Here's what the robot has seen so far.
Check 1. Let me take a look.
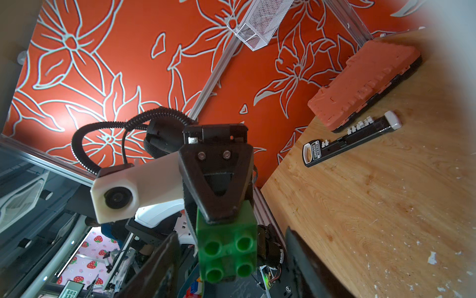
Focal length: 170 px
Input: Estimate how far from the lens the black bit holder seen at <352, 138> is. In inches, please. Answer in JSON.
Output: {"answer_in": 19.2}
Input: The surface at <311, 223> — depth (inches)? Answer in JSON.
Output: {"answer_in": 19.2}
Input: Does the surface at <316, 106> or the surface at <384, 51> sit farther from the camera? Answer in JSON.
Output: {"answer": "surface at <316, 106>"}
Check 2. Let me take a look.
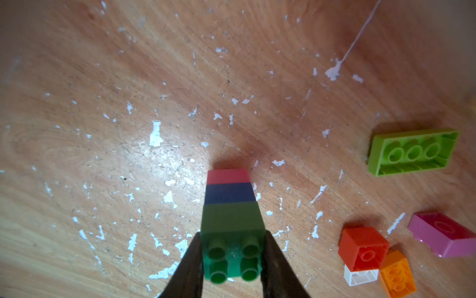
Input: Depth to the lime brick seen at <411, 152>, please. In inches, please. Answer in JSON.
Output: {"answer_in": 5.5}
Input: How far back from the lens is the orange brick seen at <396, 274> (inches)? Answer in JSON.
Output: {"answer_in": 7.4}
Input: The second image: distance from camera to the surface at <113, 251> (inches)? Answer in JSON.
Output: {"answer_in": 6.3}
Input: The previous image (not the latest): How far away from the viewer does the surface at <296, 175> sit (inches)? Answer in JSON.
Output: {"answer_in": 24.6}
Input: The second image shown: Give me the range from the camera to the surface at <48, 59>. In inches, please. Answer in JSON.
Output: {"answer_in": 4.2}
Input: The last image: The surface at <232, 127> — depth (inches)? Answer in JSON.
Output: {"answer_in": 5.1}
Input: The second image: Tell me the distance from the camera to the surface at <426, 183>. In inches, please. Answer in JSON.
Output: {"answer_in": 6.5}
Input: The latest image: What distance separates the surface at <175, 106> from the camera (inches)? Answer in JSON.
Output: {"answer_in": 4.8}
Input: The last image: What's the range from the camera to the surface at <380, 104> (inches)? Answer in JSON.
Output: {"answer_in": 5.3}
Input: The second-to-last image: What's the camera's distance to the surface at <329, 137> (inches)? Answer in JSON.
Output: {"answer_in": 22.8}
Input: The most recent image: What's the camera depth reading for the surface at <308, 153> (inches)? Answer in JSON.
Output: {"answer_in": 5.6}
